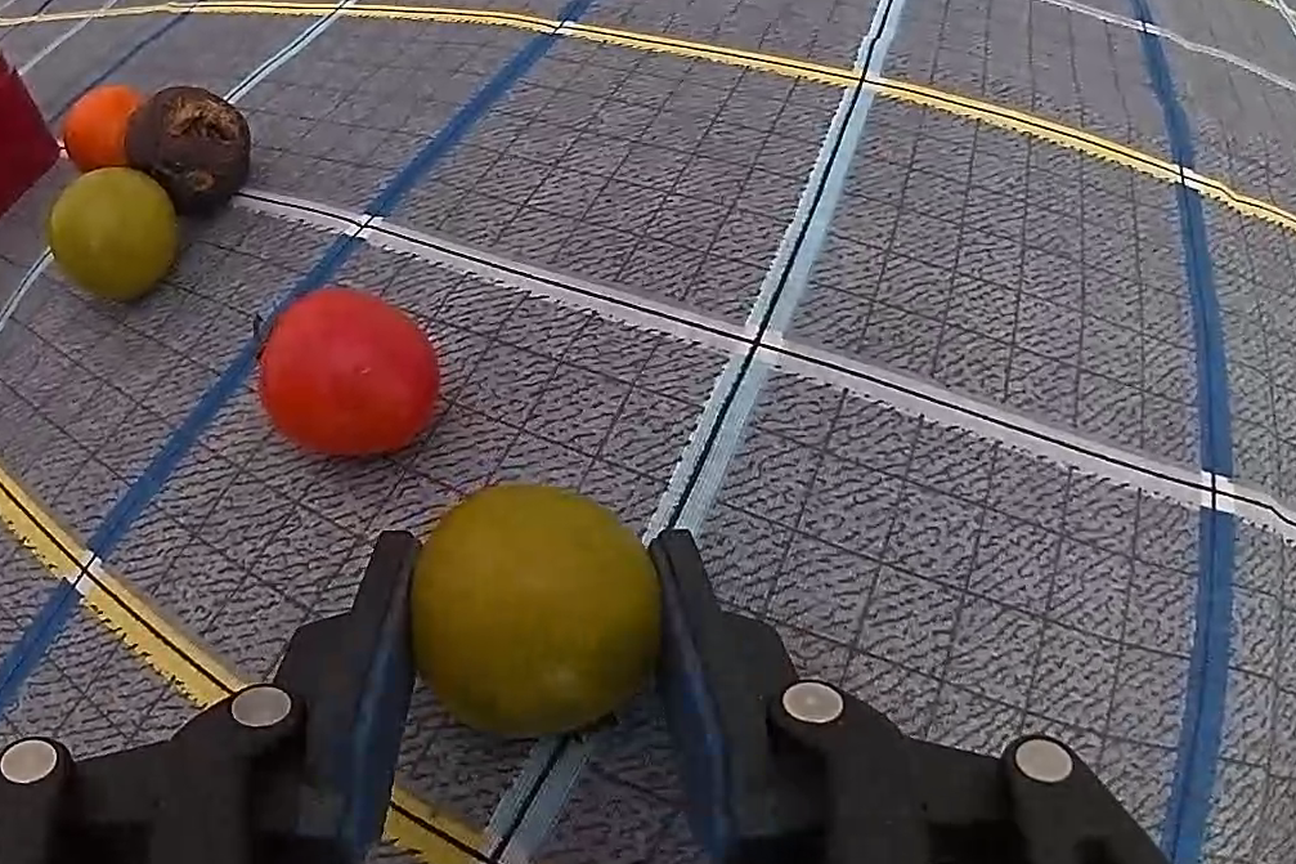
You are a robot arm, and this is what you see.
Starting at the red fruit located at column 350, row 370 and applying the offset to the small orange located at column 99, row 126 twice, on which side of the small orange located at column 99, row 126 do you land, right or left? Left.
If a laser dot intended for the red fruit located at column 350, row 370 fell on the small orange located at column 99, row 126, would the dot be off to the left or right of where it should be? Left.
For the dark brown fruit located at column 188, row 147 to be deleted by the crop, which half of the frame should be trimmed off, right or left? Left.
If the green fruit located at column 113, row 232 were knocked straight sideways toward the farther of the photo's left and right edges, which edge would it head for, left or right? Right.
When the dark brown fruit located at column 188, row 147 is dragged toward the photo's centre, which side of it trails, right or left? Left.
A helper must lay a rope straight from the camera to one object. Which requires the shortest rope, the yellow-green fruit located at column 533, row 609 or the small orange located at column 99, row 126? The yellow-green fruit.
